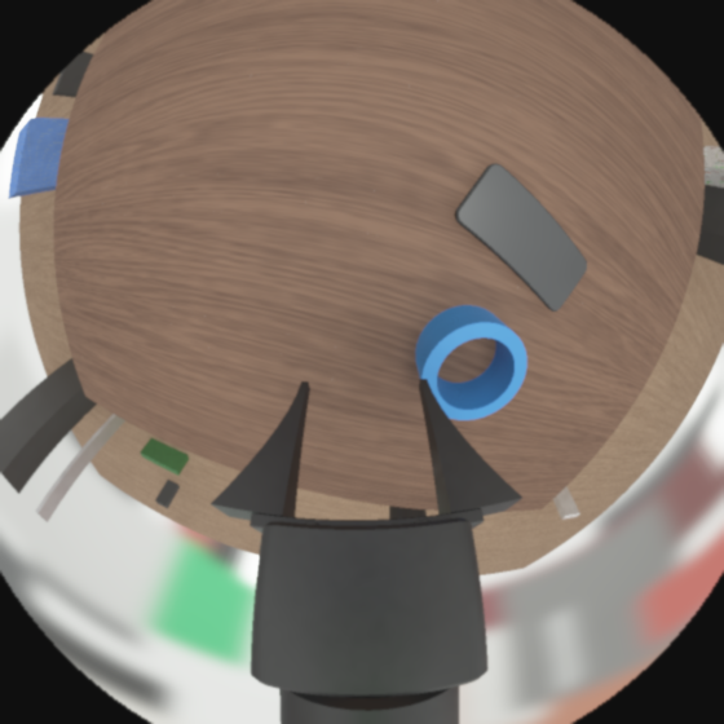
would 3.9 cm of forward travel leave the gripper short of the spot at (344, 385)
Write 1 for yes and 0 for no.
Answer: 1
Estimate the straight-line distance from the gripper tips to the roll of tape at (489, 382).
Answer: 17.1 cm.
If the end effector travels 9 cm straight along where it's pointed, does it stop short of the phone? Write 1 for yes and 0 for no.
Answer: 1
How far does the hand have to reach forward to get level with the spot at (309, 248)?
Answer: 13.2 cm.
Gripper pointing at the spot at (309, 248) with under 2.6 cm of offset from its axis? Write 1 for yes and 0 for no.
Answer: 0
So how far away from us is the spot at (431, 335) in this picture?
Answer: 22.4 cm.
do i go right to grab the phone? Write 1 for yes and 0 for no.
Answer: 1
